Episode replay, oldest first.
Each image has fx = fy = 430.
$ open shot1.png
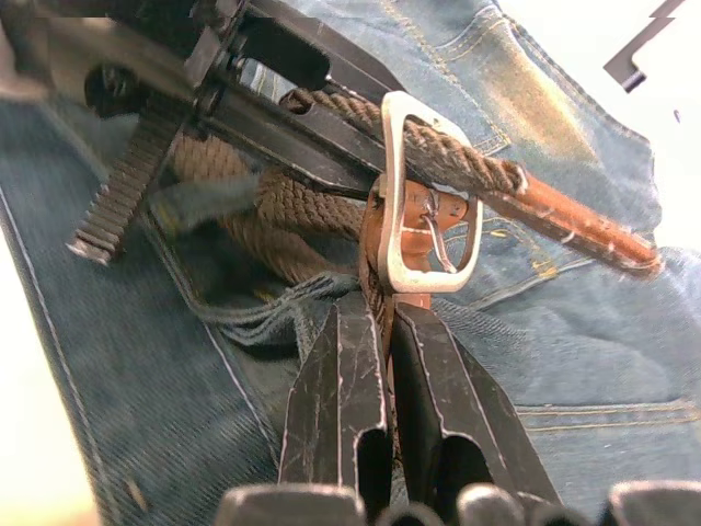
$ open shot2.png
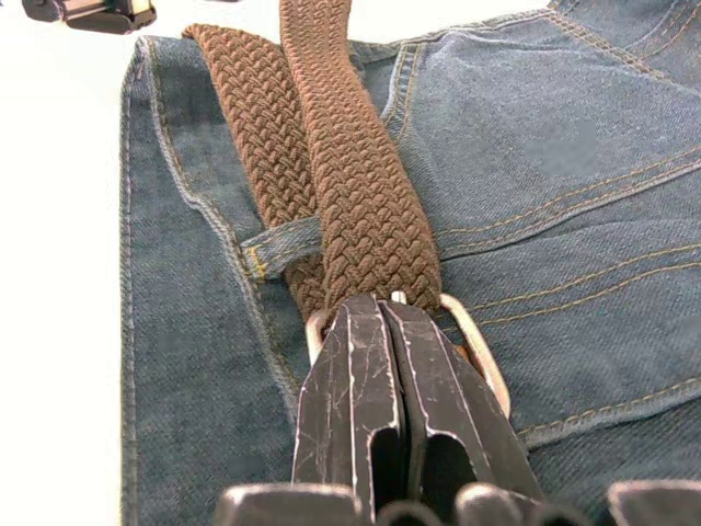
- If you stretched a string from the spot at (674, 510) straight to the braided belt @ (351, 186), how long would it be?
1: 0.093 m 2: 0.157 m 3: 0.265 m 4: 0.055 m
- 1
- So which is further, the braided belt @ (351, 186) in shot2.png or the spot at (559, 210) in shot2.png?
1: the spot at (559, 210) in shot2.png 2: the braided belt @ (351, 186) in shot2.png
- 1
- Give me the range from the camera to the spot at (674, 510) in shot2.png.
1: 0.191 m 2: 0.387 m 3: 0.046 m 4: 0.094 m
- 3
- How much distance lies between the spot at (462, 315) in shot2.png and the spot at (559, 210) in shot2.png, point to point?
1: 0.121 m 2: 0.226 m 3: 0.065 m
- 3
